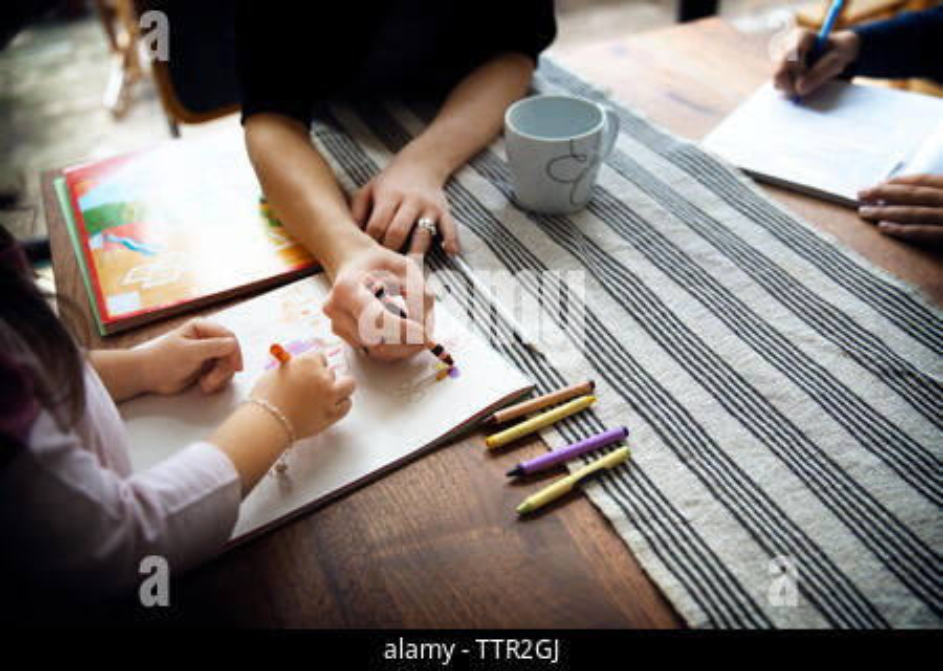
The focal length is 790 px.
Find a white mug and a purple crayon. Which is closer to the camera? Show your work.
White mug: at (556, 149), depth ≈ 70.5 cm
Purple crayon: at (568, 451), depth ≈ 55.3 cm
Comparison: 55.3 < 70.5
Closer: purple crayon
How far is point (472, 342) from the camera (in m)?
0.638
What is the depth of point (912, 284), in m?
0.667
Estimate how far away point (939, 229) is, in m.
0.692
